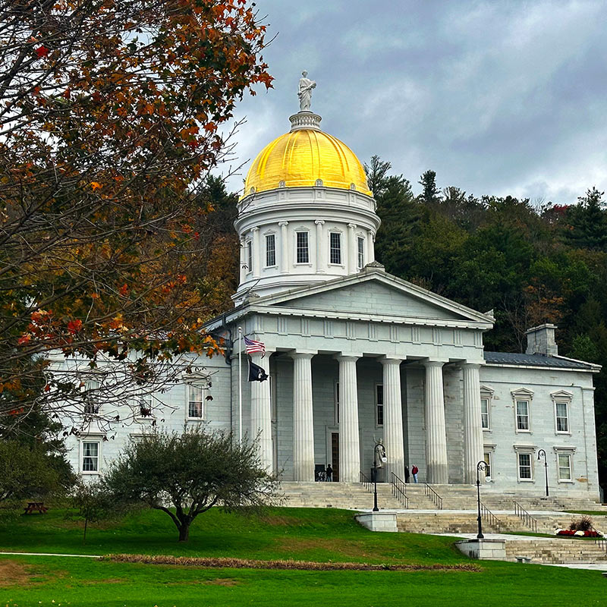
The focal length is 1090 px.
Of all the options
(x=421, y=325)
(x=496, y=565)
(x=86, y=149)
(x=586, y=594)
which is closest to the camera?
(x=86, y=149)

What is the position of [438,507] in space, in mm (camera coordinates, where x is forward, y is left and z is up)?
(59844, -7404, -11201)

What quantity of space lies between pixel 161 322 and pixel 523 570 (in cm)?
2626

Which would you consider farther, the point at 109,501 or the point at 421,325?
the point at 421,325

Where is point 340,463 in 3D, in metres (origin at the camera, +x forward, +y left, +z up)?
(63.59, -2.15, -9.33)

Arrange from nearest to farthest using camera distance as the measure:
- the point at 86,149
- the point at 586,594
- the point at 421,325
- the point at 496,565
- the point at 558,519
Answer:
the point at 86,149
the point at 586,594
the point at 496,565
the point at 558,519
the point at 421,325

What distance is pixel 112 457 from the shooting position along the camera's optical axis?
207 feet

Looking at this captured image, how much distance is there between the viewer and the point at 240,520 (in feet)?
164

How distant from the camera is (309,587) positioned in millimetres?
32781

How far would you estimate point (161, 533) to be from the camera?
46500 mm

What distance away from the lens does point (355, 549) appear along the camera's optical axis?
142 feet

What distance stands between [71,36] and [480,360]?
183 feet

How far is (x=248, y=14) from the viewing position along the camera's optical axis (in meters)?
17.0

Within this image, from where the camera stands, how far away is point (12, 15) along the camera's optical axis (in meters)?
14.6

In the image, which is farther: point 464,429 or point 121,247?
point 464,429

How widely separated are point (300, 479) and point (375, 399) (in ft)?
32.9

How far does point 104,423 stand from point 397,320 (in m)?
18.5

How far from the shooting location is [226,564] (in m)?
36.8

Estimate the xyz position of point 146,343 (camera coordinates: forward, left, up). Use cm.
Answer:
(1598, 230, -58)

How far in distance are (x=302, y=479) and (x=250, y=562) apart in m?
24.7

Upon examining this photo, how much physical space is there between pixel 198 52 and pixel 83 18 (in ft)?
7.08

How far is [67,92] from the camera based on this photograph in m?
15.7

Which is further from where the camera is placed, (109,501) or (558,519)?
(558,519)
